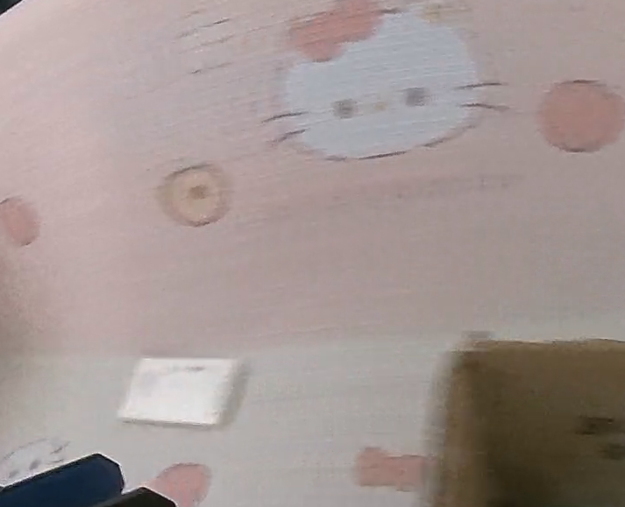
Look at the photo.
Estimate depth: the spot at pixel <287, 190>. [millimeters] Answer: about 497 mm
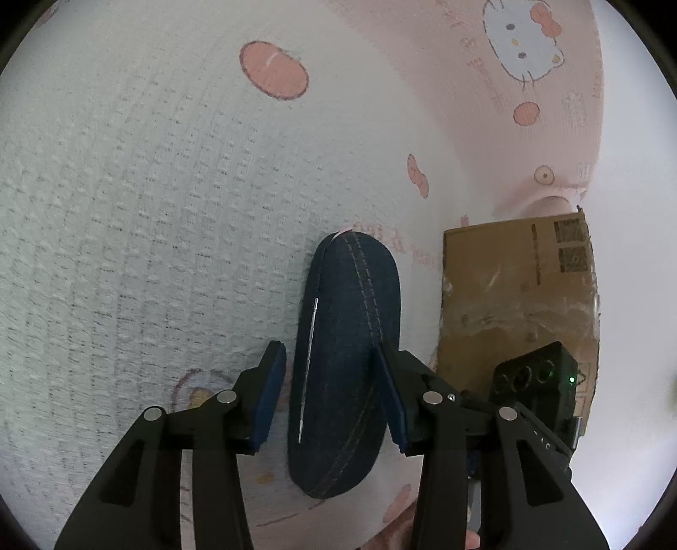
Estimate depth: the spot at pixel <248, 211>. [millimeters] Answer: about 113 mm
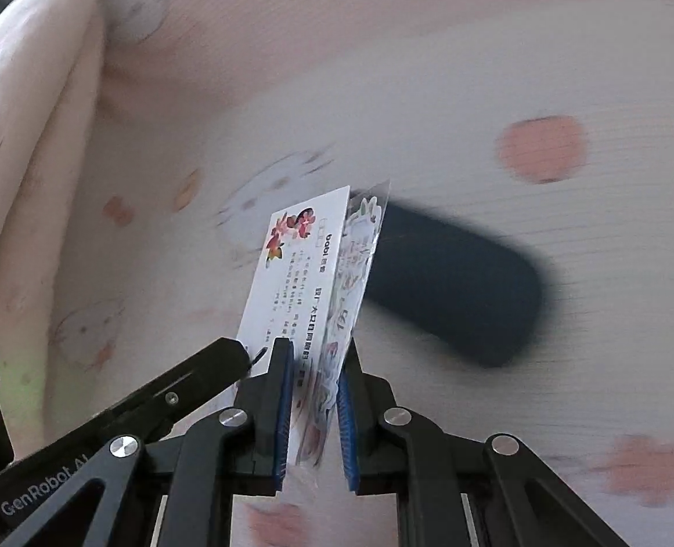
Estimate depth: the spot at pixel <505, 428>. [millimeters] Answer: about 152 mm
